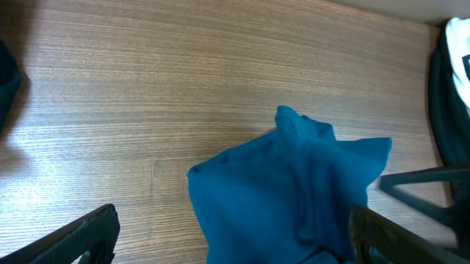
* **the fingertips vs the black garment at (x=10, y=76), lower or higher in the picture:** lower
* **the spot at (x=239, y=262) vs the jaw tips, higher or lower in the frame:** lower
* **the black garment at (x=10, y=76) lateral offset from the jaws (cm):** left: 23
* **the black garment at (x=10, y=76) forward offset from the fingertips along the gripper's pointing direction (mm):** 170
